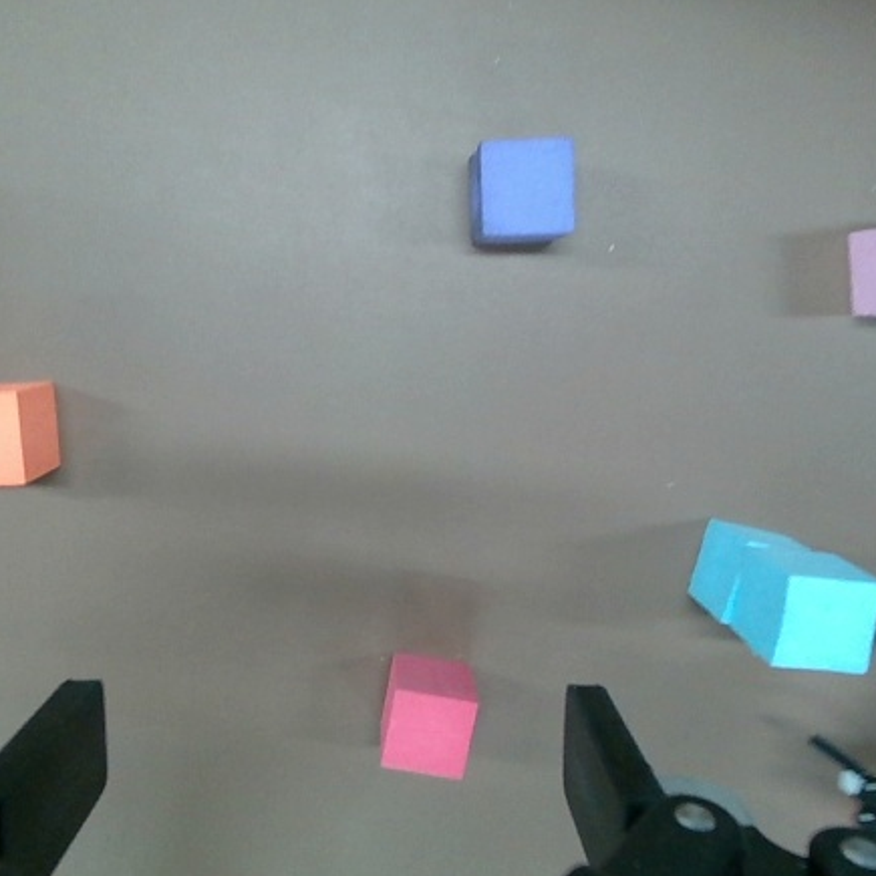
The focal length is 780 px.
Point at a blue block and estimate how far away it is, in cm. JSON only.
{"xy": [522, 178], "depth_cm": 49.0}
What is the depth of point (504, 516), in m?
0.581
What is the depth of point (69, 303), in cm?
55.8
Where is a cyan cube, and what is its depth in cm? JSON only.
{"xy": [732, 548], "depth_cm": 54.0}
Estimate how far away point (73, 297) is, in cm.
55.7
